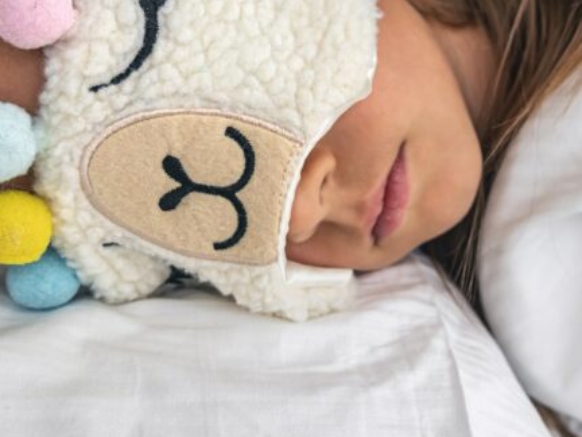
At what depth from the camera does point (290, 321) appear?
0.59 meters

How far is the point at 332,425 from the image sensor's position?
502 mm

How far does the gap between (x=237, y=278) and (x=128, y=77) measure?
14 centimetres

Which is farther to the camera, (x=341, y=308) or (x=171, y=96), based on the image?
(x=341, y=308)

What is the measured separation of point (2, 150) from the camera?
1.69 feet

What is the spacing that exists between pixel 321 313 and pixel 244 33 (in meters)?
0.18

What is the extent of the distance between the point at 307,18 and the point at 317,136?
0.22 ft

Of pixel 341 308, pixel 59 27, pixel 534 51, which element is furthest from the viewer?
pixel 534 51

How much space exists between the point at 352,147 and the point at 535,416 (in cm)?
20

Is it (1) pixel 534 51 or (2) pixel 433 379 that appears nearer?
(2) pixel 433 379

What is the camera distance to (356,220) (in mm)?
611

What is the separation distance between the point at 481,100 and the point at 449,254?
0.12 meters

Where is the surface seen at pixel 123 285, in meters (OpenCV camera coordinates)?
(-0.10, 0.04, 0.60)

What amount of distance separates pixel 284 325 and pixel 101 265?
0.11 meters

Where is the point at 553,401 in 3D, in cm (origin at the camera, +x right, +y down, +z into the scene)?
(18, 13, 66)

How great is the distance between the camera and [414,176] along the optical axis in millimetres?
617

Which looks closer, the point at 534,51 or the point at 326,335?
the point at 326,335

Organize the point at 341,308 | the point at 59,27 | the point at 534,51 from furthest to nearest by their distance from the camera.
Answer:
the point at 534,51, the point at 341,308, the point at 59,27

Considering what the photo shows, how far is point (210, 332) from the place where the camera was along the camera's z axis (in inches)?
22.5

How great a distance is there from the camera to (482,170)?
68cm

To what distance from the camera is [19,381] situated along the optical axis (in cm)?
52

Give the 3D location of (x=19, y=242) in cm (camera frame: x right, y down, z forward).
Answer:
(-14, 1, 55)

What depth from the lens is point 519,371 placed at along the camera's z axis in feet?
2.17
